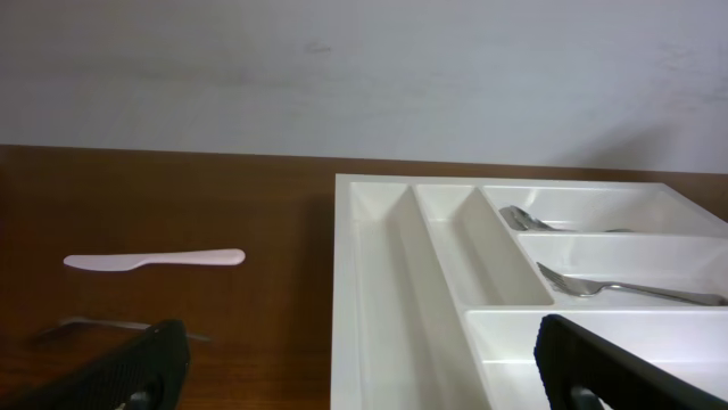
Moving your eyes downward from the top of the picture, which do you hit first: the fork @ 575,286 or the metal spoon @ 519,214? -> the metal spoon
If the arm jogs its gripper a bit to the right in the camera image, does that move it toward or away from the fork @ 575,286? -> toward
